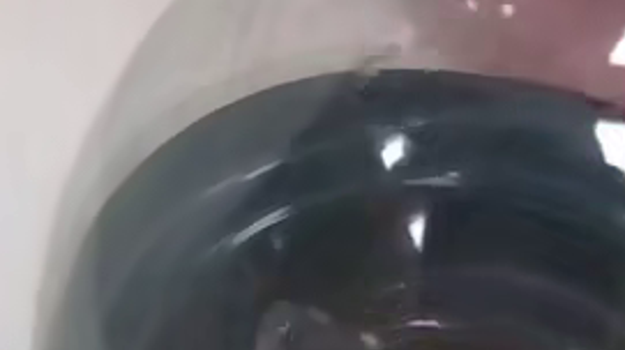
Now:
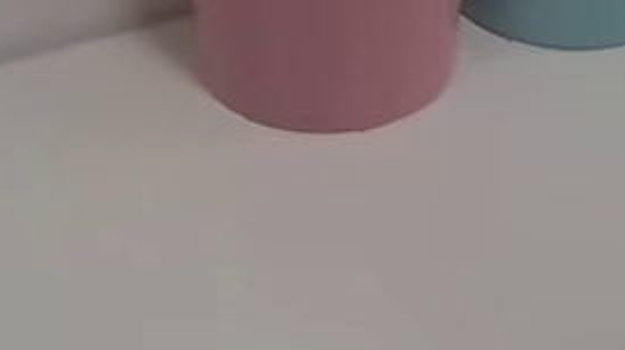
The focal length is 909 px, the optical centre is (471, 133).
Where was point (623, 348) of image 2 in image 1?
out of view
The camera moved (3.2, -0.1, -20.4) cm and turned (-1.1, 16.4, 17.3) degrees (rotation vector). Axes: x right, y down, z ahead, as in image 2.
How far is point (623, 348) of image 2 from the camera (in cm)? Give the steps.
In image 1: out of view, so can't triangulate
Depth by eye ≈ 37.5 cm
